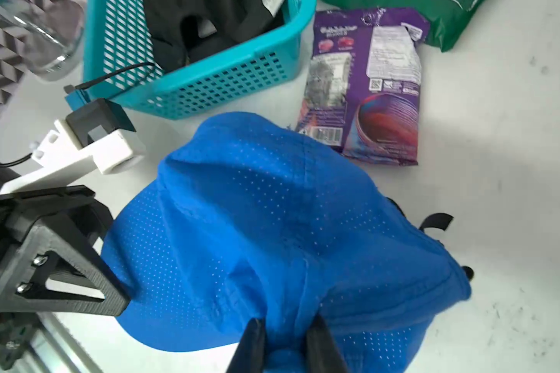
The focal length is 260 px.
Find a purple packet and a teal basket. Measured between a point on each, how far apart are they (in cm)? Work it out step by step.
Purple packet: at (362, 93), depth ≈ 27.3 cm
Teal basket: at (228, 80), depth ≈ 29.3 cm
Offset in the image plane ≈ 14.5 cm
Depth offset = 29.3 - 27.3 = 2.0 cm
Total distance = sqrt(offset in the image plane^2 + depth offset^2) = sqrt(14.5^2 + 2.0^2) = 14.6 cm
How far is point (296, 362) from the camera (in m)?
0.068
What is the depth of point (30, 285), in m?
0.183
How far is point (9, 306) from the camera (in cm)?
17.9
